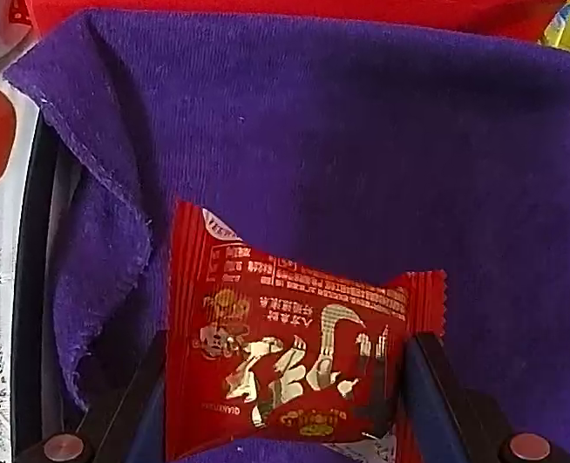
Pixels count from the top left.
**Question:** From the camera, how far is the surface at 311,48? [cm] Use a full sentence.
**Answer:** The scene depth at the surface at 311,48 is 19.1 centimeters.

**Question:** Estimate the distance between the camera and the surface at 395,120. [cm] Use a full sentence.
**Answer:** The surface at 395,120 is at a depth of 21.1 centimeters.

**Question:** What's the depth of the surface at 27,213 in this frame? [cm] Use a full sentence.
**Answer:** The camera is separated from the surface at 27,213 by 14.5 centimeters.

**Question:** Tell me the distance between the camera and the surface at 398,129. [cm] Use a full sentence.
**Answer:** The depth of the surface at 398,129 is 21.0 centimeters.

